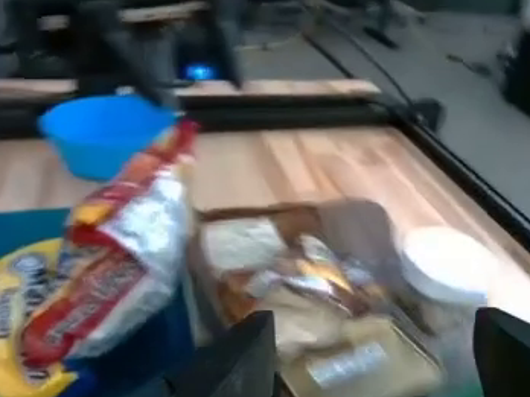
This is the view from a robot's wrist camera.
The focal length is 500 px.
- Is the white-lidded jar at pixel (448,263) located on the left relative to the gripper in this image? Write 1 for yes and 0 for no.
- 0
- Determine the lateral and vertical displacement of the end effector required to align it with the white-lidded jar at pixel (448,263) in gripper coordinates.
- right: 1.7 inches / down: 1.3 inches
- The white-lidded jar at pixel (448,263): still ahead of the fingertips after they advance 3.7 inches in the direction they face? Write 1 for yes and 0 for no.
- 1
